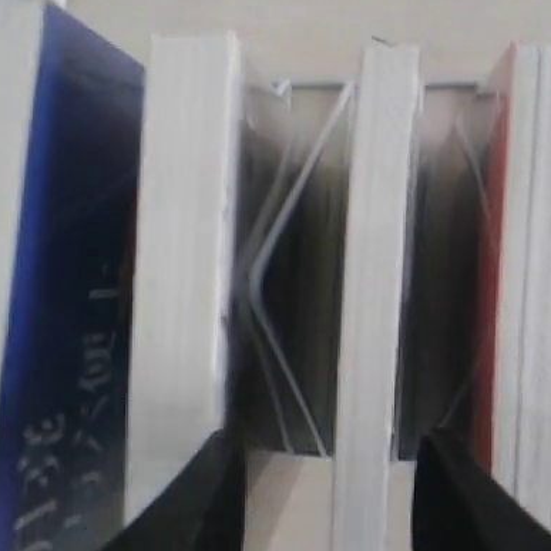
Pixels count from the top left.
Prompt: alignment move for the spot at <368, 268>? Tell me briefly.
Response: Shift it 0.7 cm right and 2.9 cm up.

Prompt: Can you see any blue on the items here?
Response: Yes, on the left.

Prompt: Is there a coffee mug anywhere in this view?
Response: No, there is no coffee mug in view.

Prompt: Along the gripper's axis, how far is the spot at <368, 268> ahead of the jaws? Tell me briefly.
Response: Approx. 2.9 cm.

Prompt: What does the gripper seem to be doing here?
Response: Picking up or placing a book.

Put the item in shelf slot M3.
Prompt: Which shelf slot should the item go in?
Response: The item should go in shelf slot M3.

